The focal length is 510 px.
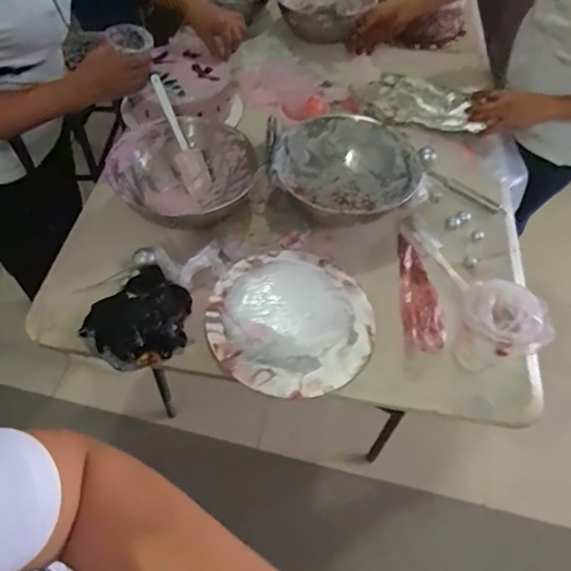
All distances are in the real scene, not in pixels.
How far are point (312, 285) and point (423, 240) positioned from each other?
0.211 meters

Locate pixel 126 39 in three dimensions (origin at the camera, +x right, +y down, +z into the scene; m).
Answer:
(-0.259, -0.402, 0.811)

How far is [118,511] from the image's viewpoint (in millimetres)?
352

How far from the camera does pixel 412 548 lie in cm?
135.6

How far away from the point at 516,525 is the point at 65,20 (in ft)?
4.939

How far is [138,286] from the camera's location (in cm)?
76.1

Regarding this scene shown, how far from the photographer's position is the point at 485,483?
137.9cm

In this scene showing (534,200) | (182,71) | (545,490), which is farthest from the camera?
(545,490)

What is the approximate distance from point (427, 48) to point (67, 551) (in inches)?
48.57

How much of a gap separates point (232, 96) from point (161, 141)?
0.213 meters

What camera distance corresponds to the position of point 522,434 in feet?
4.586

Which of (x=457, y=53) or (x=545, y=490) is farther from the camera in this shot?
(x=545, y=490)

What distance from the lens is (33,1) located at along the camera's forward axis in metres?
0.728

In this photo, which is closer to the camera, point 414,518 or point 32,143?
point 32,143

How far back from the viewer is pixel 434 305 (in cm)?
77.3

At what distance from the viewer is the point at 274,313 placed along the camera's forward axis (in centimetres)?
77.1

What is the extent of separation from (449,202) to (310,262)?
290 mm

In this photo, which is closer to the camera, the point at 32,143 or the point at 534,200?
the point at 32,143

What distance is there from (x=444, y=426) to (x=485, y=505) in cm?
22.2

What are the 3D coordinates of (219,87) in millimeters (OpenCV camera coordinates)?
(-130, -389, 983)

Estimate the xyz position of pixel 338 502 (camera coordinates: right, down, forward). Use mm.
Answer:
(140, 580, 1387)

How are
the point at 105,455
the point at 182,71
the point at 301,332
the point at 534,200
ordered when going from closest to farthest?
the point at 105,455
the point at 301,332
the point at 182,71
the point at 534,200

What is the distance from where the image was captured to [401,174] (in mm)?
896
